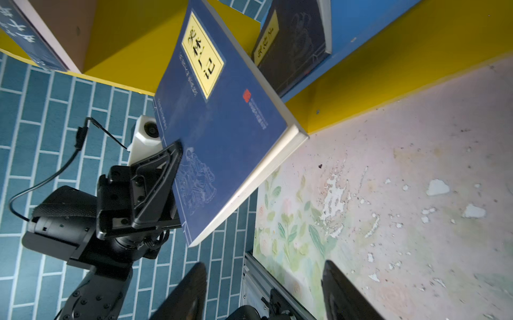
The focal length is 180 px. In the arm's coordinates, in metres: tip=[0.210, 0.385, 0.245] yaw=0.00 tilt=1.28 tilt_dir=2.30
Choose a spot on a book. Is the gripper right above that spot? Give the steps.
Book: pixel (221, 110)
Going straight down, the gripper lands at: (461, 251)
Offset right in the image ≈ -0.014 m
Offset up in the image ≈ 0.094 m
Image right, in the arm's axes = (cos(yaw), sin(yaw)) = (cos(0.00), sin(0.00)) = (1.000, 0.000)
Image up, in the arm's axes = (-sin(yaw), cos(yaw)) = (0.000, 1.000)
Move = offset right × image right + offset up × image up = -0.014 × (1.000, 0.000) + 0.094 × (0.000, 1.000) = (-0.014, 0.094) m
New position = tip + move = (0.210, 0.385) + (-0.014, 0.094) = (0.196, 0.479) m
Distance to move = √((-0.014)² + 0.094²) = 0.095 m
Lined up (within 0.02 m)? 0.095 ≥ 0.02, so no
